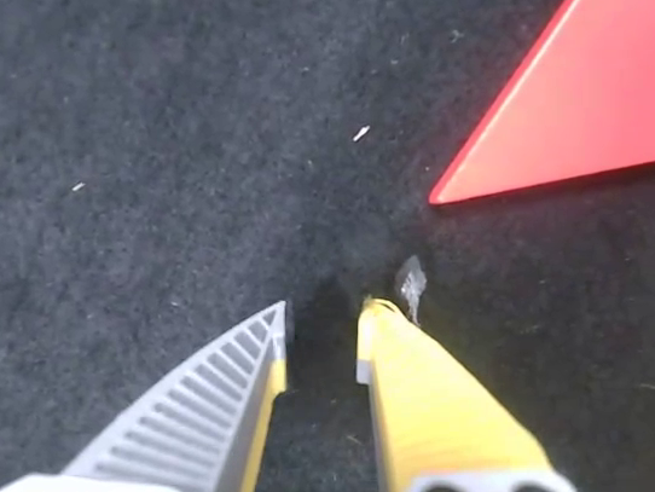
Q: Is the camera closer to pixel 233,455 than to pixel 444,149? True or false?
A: true
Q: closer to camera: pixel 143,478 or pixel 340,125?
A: pixel 143,478
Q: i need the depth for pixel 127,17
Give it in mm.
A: 123 millimeters
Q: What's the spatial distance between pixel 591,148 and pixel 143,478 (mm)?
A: 108 millimeters
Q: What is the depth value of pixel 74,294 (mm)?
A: 133 millimeters
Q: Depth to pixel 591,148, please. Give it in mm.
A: 120 millimeters
